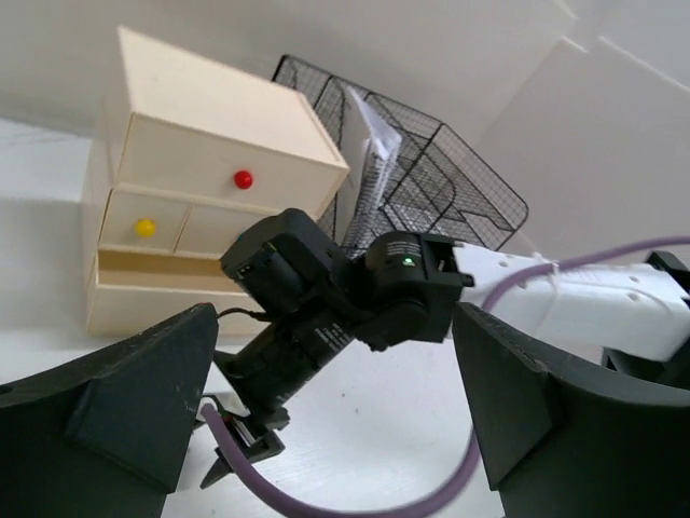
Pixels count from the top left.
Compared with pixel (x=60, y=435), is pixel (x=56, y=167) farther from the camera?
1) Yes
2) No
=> 1) Yes
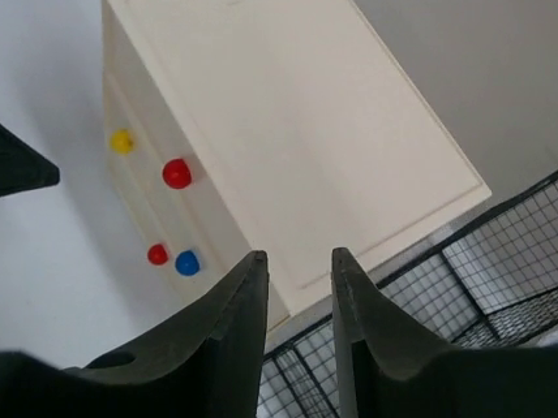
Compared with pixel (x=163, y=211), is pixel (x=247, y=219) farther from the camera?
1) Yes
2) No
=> 2) No
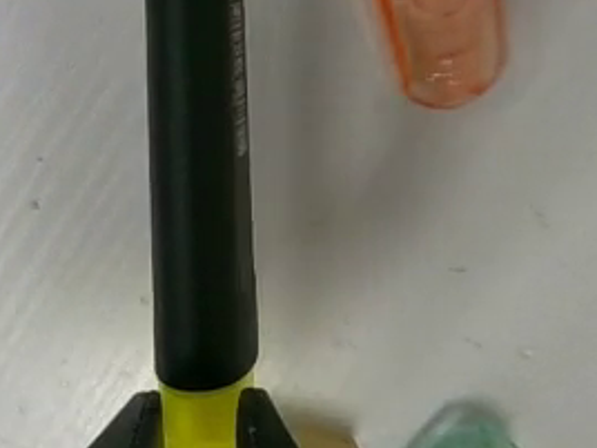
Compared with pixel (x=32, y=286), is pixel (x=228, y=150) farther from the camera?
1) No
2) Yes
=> 1) No
